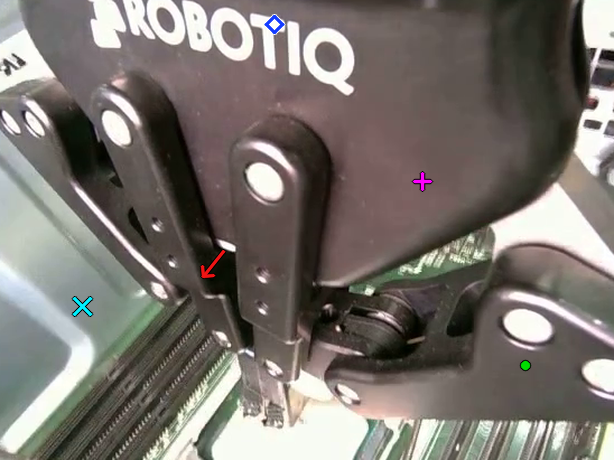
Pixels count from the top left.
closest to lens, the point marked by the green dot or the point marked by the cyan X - the point marked by the green dot
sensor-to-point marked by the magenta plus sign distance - 0.07 m
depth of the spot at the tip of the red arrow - 0.11 m
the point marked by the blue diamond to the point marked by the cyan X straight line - 0.15 m
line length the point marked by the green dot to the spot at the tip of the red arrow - 0.07 m
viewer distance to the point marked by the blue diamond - 0.06 m
